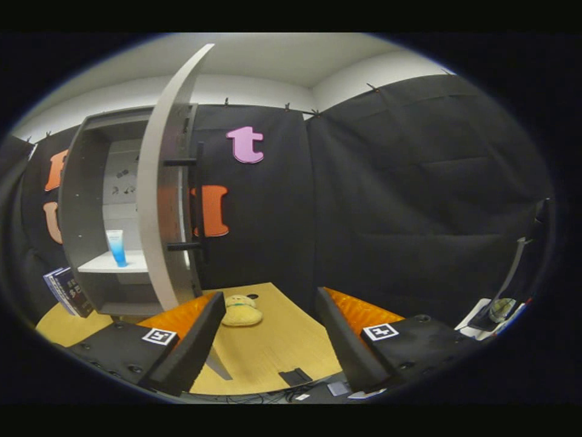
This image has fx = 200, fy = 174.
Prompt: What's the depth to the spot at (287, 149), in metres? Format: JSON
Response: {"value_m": 1.127}

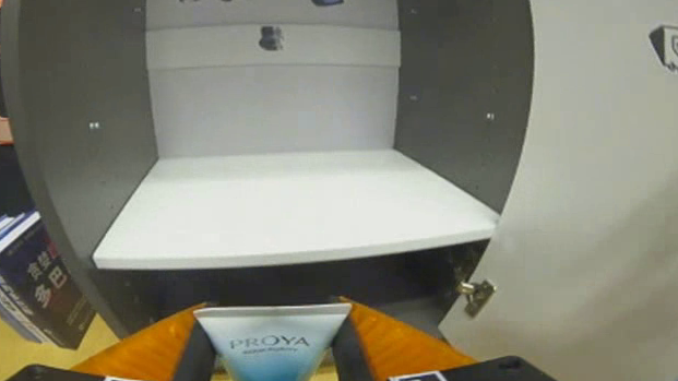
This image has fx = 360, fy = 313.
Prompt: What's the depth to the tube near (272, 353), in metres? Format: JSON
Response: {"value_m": 0.127}

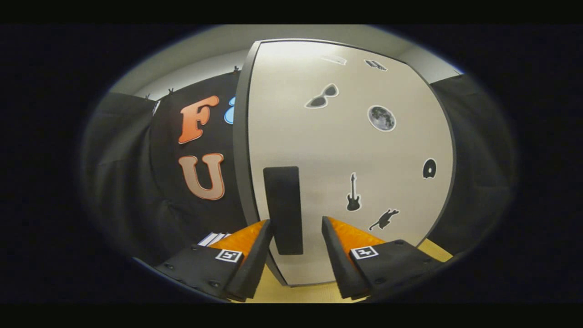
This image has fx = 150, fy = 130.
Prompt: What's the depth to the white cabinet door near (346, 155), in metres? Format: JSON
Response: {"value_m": 0.161}

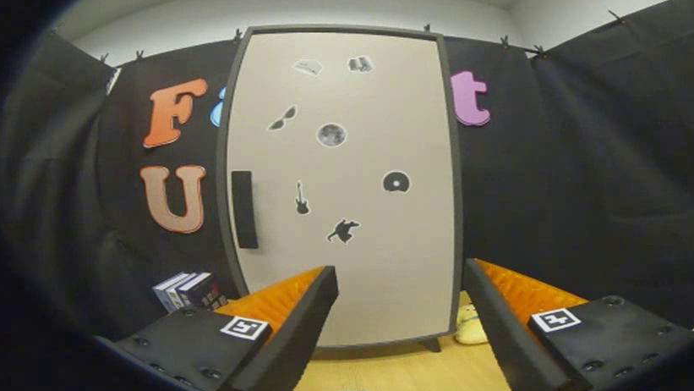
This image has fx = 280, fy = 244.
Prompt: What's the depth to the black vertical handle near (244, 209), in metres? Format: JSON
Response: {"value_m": 0.395}

